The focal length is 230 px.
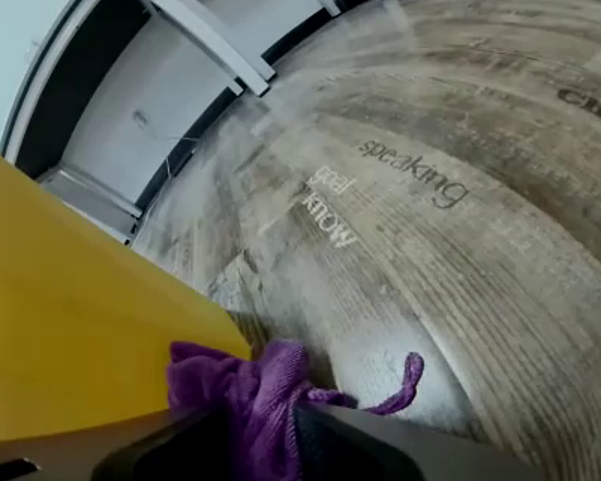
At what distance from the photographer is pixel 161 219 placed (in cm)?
74.5

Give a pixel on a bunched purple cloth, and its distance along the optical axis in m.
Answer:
(252, 421), 0.078 m

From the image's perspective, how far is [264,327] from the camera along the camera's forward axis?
0.169m

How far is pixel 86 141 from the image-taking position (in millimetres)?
1091

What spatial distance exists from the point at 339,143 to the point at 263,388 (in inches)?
10.03

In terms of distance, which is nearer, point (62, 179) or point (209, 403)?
point (209, 403)

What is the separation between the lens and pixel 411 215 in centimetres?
15.1

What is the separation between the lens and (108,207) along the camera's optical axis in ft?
4.168

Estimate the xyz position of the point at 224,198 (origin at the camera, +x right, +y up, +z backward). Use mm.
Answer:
(-135, 79, -396)

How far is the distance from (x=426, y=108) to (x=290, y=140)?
204mm

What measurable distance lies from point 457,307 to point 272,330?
0.124 m

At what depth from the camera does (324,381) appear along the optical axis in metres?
0.117

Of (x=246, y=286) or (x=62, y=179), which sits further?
(x=62, y=179)

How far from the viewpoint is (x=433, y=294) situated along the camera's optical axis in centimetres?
11.4

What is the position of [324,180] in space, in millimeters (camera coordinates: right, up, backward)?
(25, 61, -234)

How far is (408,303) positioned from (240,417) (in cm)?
10.5

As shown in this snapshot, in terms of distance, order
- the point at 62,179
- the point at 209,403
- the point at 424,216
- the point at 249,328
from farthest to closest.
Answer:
the point at 62,179
the point at 249,328
the point at 424,216
the point at 209,403

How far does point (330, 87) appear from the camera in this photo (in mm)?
395
